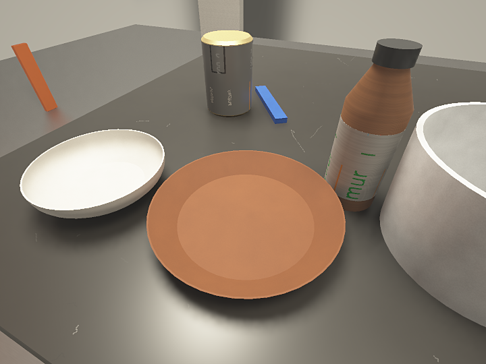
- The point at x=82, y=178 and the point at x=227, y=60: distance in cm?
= 23.8
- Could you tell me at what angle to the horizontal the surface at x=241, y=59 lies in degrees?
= 90
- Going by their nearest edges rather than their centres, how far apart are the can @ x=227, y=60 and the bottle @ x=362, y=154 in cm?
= 18.6
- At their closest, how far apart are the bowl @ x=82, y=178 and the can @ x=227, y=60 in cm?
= 13.3
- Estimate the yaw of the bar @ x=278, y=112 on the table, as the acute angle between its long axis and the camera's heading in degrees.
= 11
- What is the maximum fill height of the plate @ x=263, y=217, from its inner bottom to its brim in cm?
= 1.8
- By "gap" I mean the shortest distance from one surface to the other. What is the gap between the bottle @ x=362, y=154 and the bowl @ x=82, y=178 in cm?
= 16.9
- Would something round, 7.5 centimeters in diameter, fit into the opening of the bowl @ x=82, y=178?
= yep
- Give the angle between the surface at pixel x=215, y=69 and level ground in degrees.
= 90
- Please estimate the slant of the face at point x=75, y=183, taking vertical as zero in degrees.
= 89
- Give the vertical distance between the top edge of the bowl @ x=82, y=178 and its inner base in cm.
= 3.0
